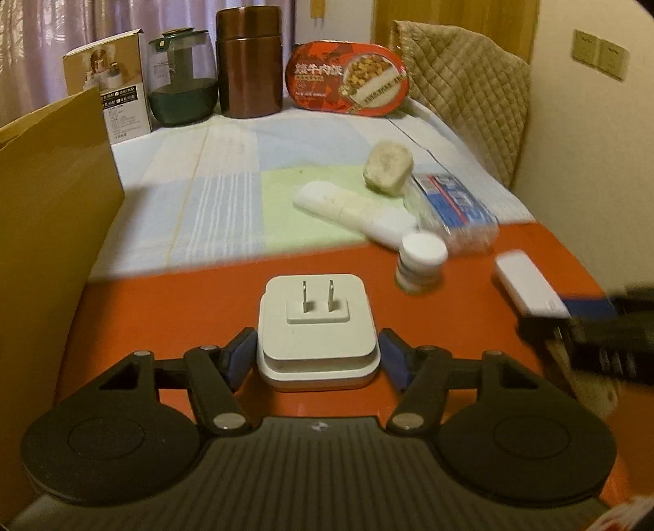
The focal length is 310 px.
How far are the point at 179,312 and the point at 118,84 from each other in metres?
0.404

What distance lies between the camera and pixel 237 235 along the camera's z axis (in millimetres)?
235

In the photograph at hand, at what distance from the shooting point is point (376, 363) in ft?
0.453

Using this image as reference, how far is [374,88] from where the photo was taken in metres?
0.438

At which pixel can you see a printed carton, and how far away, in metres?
[110,102], 0.346 metres

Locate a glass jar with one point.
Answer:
(182, 82)

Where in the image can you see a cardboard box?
(45,229)

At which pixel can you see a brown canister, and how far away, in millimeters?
(249, 61), 393 millimeters

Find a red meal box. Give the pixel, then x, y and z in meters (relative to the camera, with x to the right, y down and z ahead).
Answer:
(348,80), at (0.047, -0.295, 0.439)

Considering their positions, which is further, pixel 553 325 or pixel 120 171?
pixel 120 171

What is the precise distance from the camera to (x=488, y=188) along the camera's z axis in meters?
0.314

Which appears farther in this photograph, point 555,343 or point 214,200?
point 214,200

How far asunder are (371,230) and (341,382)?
127 millimetres

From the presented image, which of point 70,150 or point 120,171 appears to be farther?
point 120,171

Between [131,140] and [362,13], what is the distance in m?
0.530

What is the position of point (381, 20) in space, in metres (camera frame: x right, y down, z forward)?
(0.124, -0.477, 0.460)

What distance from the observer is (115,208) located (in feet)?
0.828

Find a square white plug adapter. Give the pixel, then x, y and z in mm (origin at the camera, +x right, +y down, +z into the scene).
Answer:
(317, 327), at (-1, 31, 139)

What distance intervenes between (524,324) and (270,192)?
24.0 cm

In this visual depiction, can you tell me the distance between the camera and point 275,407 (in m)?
0.140

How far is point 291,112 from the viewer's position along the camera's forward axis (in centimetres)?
46.7

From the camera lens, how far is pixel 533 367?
0.504 feet

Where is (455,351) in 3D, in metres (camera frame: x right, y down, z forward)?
(0.083, 0.056, 0.167)
